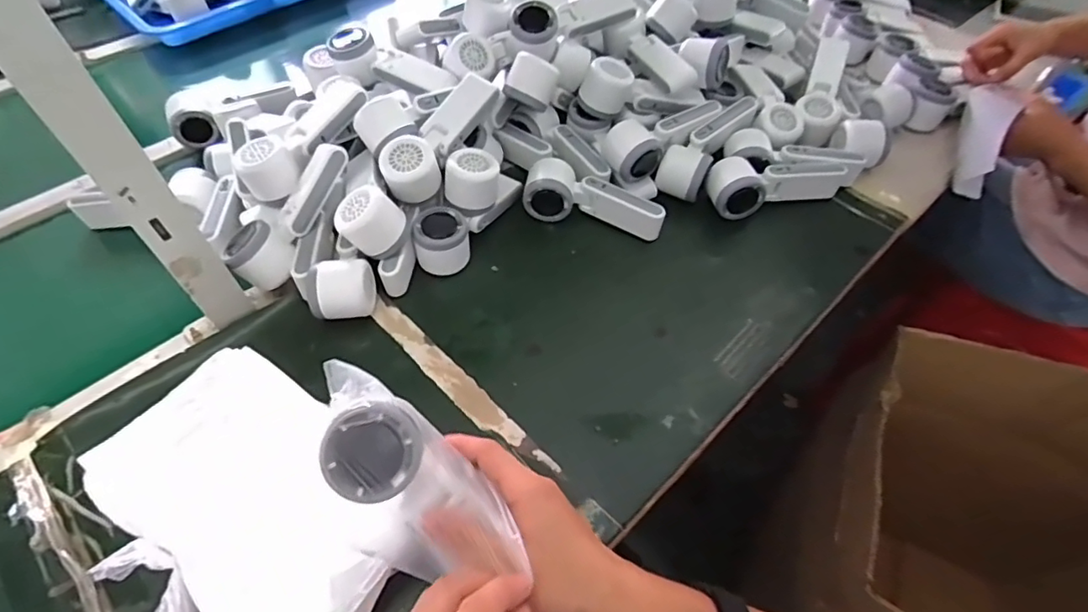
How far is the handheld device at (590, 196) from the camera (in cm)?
65.9
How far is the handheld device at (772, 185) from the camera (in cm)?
67.9
